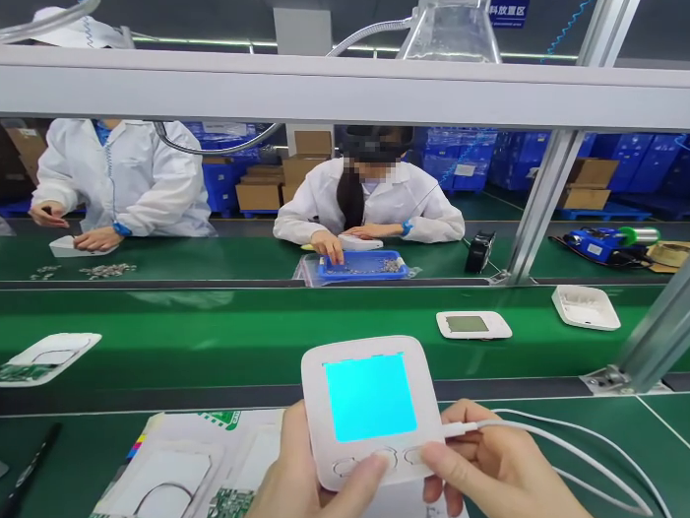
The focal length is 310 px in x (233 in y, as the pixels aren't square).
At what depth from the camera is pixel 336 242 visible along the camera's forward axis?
80.4 centimetres

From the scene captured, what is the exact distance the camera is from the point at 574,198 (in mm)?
3560

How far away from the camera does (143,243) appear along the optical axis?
1.127m

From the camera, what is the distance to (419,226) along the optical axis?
0.959 m

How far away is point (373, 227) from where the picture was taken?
980 mm

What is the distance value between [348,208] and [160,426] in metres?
0.789

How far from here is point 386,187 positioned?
0.962 metres

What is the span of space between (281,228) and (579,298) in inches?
31.61

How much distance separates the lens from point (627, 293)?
0.931 metres

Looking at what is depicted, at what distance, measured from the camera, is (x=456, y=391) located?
477 mm

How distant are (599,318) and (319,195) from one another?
2.727 ft

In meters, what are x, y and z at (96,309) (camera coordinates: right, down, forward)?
(-1.065, 0.285, 1.469)

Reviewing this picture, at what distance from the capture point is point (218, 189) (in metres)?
3.440

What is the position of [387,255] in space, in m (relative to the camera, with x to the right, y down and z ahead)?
(0.123, -0.016, 0.873)

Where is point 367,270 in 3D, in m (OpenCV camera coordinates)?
(0.059, 0.037, 0.802)
